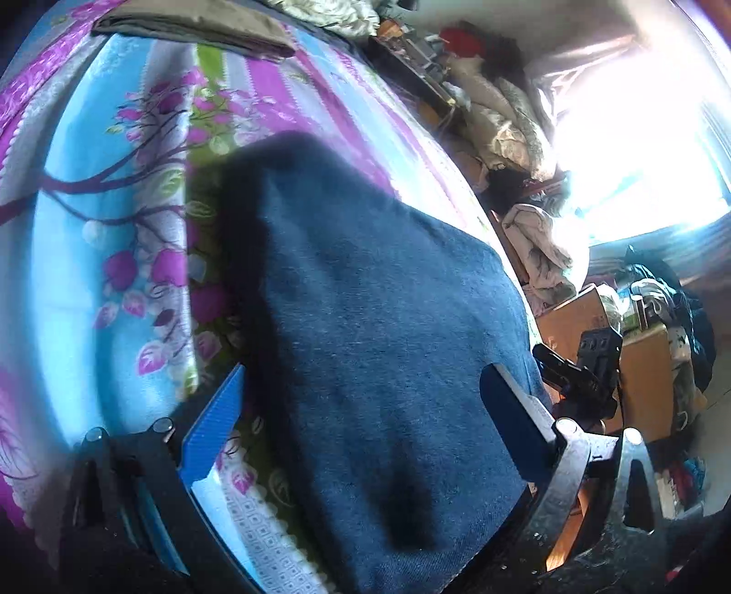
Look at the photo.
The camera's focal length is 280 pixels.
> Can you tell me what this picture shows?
A dark blue piece of fabric lies on a colorful striped, leaf-patterned sheet between two gripper fingers, with a cluttered room and a bright window behind.
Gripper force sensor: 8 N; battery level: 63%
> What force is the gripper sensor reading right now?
The gripper force sensor reads 8 N.
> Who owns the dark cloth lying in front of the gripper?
I can't tell from the photo who owns it.
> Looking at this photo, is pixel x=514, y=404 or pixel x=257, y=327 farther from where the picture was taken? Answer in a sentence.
It would be pixel x=257, y=327.
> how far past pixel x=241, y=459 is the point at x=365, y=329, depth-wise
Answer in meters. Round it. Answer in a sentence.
The point at x=365, y=329 is 0.05 meters farther back.
